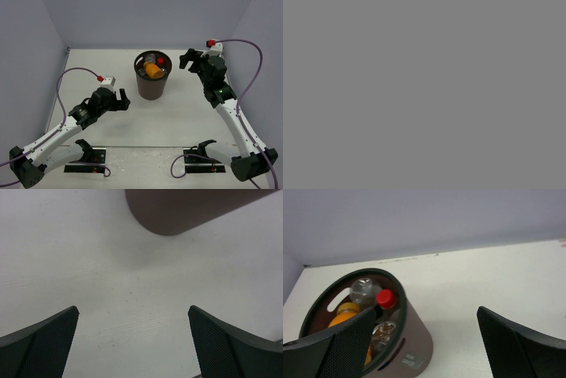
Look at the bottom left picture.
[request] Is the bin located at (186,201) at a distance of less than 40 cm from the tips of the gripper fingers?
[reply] Yep.
